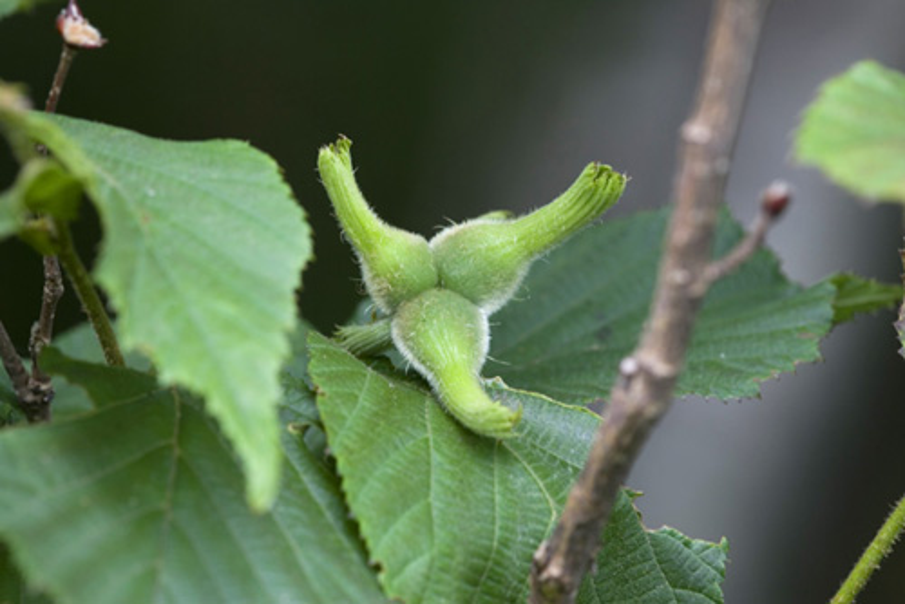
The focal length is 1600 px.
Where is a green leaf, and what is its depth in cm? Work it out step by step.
Location: (614, 313)
Opposite edges: (491, 320), (831, 313)
Apparent size = √((831 − 491)² + (320 − 313)²) = 340 px
Actual size ≈ 7.5 cm
Distance from the camera = focal length × actual size ÷ apparent size = 1600 × 7.5 ÷ 340 = 35.3 cm
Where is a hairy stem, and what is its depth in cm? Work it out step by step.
Location: (87, 295)
Opposite edges: (55, 221), (120, 366)
Apparent size = √((120 − 55)² + (366 − 221)²) = 159 px
Actual size ≈ 2.5 cm
Distance from the camera = focal length × actual size ÷ apparent size = 1600 × 2.5 ÷ 159 = 25.2 cm
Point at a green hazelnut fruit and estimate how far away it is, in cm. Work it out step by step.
Location: (518, 239)
Opposite edges: (440, 284), (625, 178)
Apparent size = √((625 − 440)² + (284 − 178)²) = 213 px
Actual size ≈ 3.6 cm
Distance from the camera = focal length × actual size ÷ apparent size = 1600 × 3.6 ÷ 213 = 27.0 cm
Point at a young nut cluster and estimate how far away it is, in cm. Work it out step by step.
Location: (453, 279)
Opposite edges: (344, 344), (623, 178)
Apparent size = √((623 − 344)² + (344 − 178)²) = 325 px
Actual size ≈ 5.5 cm
Distance from the camera = focal length × actual size ÷ apparent size = 1600 × 5.5 ÷ 325 = 27.1 cm
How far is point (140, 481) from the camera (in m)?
0.23
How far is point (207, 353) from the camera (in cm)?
21.1
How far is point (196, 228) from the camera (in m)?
0.23
